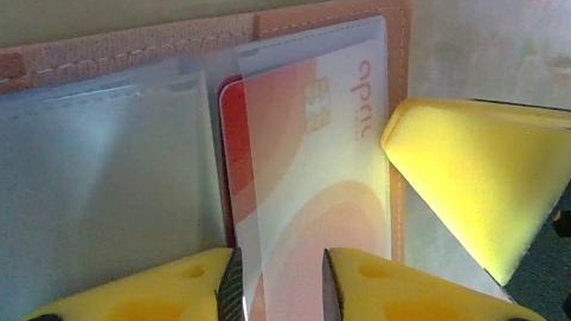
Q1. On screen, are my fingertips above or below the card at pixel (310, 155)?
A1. below

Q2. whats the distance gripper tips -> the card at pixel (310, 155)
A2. 2.2 cm

